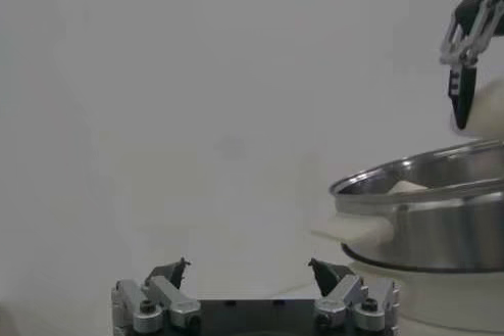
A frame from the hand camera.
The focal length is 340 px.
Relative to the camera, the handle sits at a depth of 31 cm.
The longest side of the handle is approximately 8 cm.
